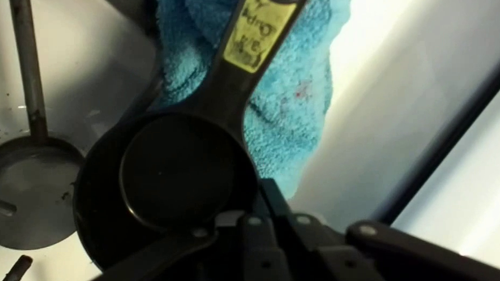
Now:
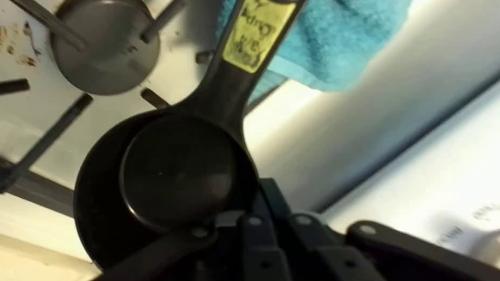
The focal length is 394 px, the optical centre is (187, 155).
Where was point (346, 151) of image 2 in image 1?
hidden
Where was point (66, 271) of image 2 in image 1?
out of view
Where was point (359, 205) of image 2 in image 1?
out of view
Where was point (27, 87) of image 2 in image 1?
out of view
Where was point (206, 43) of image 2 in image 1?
hidden
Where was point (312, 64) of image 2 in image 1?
hidden
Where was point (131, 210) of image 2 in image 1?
moved
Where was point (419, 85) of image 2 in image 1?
[355, 163]
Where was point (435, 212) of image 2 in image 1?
out of view
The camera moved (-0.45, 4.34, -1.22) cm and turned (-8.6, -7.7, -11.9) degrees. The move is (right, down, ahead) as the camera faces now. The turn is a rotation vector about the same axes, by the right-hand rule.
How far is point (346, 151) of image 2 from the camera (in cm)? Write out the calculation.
Same point in image 1: hidden, so can't triangulate
Estimated depth ≈ 30.5 cm
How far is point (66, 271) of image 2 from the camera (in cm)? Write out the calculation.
Same point in image 1: out of view, so can't triangulate
Estimated depth ≈ 36.0 cm
